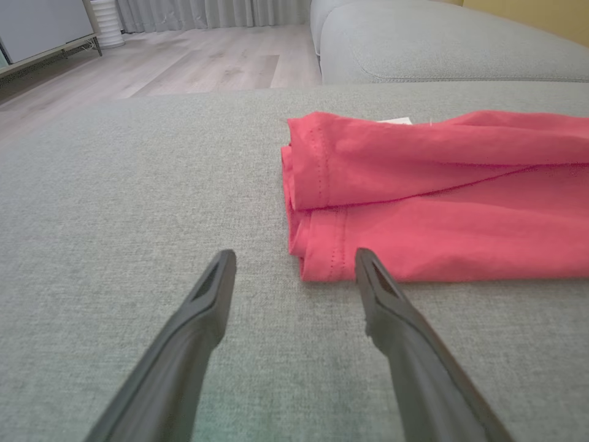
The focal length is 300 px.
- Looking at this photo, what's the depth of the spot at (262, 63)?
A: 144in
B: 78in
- B
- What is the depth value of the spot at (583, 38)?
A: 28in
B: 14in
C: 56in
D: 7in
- A
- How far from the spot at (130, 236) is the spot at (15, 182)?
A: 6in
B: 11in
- A
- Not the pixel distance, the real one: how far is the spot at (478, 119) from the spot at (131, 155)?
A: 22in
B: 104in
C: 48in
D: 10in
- D
